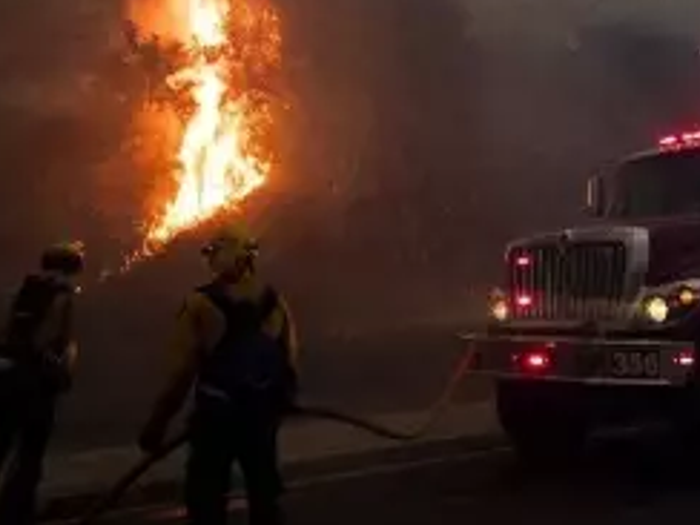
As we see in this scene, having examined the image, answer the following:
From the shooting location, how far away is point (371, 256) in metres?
29.6

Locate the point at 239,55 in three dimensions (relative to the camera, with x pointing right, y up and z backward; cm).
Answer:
(-271, 509, -3015)

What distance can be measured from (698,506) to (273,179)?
74.4ft

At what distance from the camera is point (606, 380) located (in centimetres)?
872

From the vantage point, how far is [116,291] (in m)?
22.0

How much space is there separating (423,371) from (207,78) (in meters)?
14.6

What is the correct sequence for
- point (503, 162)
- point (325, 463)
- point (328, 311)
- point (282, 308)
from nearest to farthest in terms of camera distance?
1. point (282, 308)
2. point (325, 463)
3. point (328, 311)
4. point (503, 162)

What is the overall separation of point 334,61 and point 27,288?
34467 mm

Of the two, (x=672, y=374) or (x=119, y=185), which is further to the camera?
(x=119, y=185)

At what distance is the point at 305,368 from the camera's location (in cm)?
1598

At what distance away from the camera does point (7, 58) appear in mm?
31224

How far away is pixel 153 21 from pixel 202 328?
25.5m

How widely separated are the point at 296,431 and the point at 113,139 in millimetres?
18311

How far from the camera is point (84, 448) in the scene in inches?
437

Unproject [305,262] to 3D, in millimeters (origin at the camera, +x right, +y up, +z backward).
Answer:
(-980, 20, -27991)

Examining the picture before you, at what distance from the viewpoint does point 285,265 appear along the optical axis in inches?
1080

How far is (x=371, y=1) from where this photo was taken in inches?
1763

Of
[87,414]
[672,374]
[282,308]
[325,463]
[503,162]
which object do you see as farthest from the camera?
[503,162]

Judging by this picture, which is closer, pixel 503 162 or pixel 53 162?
pixel 53 162

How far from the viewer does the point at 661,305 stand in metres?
8.69

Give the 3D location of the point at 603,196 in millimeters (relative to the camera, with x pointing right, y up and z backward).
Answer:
(2201, 567, -10438)

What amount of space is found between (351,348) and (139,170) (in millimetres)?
11122

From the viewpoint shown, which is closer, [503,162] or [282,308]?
[282,308]
